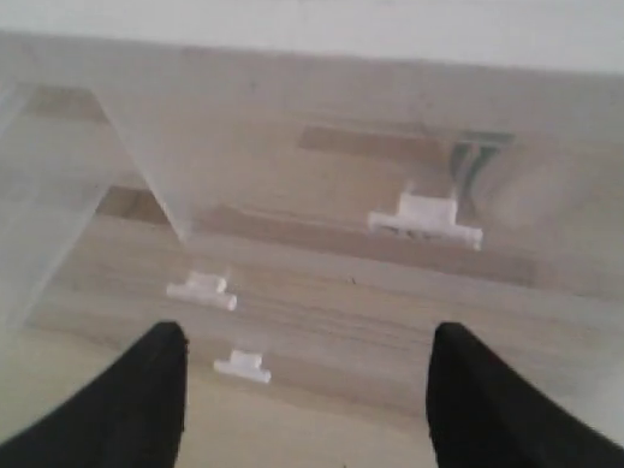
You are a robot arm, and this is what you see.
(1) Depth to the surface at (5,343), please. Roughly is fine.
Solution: Estimated at 38 centimeters.
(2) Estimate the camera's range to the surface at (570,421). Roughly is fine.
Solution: It's roughly 9 centimeters from the lens.
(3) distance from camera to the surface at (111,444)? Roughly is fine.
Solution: The depth is 8 centimeters.
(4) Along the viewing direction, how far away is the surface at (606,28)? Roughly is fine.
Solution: 12 centimeters, roughly.
